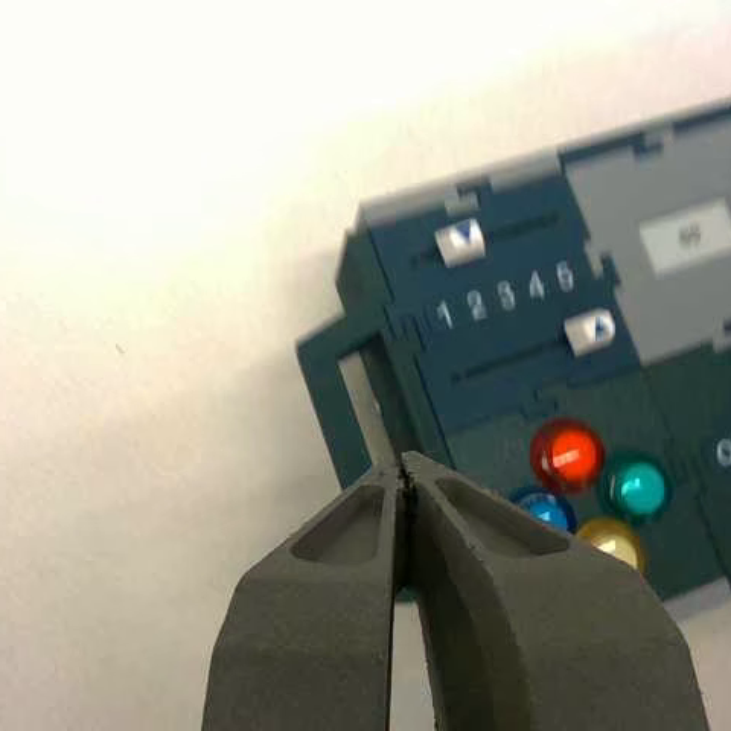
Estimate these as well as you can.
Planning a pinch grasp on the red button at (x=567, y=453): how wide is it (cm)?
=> 3.0 cm
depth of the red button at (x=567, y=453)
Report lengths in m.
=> 0.280 m
